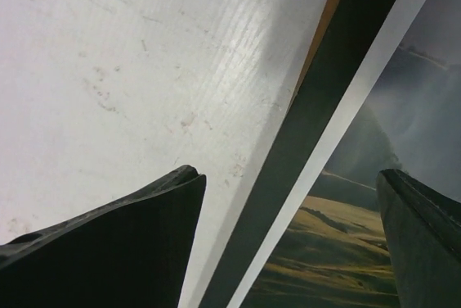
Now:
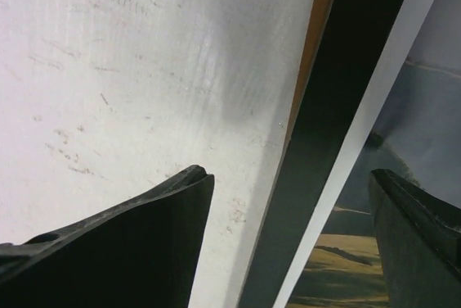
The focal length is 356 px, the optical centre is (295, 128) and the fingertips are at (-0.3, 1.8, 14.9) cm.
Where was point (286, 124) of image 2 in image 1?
[293, 89]
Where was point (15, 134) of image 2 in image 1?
[59, 66]
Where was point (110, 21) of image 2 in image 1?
out of view
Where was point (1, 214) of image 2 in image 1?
[28, 139]
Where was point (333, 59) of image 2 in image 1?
[341, 35]
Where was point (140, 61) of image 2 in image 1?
[181, 16]
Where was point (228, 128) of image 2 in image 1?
[244, 86]
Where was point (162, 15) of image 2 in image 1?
out of view
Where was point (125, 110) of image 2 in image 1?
[159, 58]
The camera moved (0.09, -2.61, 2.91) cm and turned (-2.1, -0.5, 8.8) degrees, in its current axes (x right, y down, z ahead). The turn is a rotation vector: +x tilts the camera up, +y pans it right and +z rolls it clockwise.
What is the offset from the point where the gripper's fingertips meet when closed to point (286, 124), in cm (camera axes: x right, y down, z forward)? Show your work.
Match in image 1: (293, 89)
Lens distortion: small
Corrected for the turn = (293, 89) rotated by (2.1, 0.5, -8.8) degrees = (289, 76)
Shift in y = 76 - 124 = -48 px
Pixels from centre = 76 - 128 = -52 px
Depth = (focal length * move down - pixels from centre * move ahead) / shift = (356 * (-2.61) - (-52) * 2.91) / (-48) = (-929.16 - (-151.32)) / (-48) = -777.84 / (-48) = 16.2 cm
Right of the camera = (x - centre x) * depth / focal length = (286 - 295) * 16.2 / 356 = -0.4 cm
Down from the camera = (y - centre y) * depth / focal length = (124 - 128) * 16.2 / 356 = -0.2 cm
From the fingertips = (right, down, depth) - fingertips = (-0.4, -0.2, 16.2) - (-0.3, 1.8, 14.9) = (-0.1, -2.0, 1.3) cm
Between the fingers? no
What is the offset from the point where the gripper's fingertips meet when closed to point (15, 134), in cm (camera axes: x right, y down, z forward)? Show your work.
Match in image 1: (59, 66)
Lens distortion: small
Corrected for the turn = (59, 66) rotated by (2.1, 0.5, -8.8) degrees = (55, 90)
Shift in y = 90 - 134 = -44 px
Pixels from centre = 90 - 128 = -38 px
Depth = (focal length * move down - pixels from centre * move ahead) / shift = (356 * (-2.61) - (-38) * 2.91) / (-44) = (-929.16 - (-110.58)) / (-44) = -818.58 / (-44) = 18.6 cm
Right of the camera ~ -14.9 cm
Down from the camera ~ 0.4 cm
From the fingertips = (right, down, depth) - fingertips = (-14.9, 0.4, 18.6) - (-0.3, 1.8, 14.9) = (-14.6, -1.4, 3.7) cm
Between the fingers? no
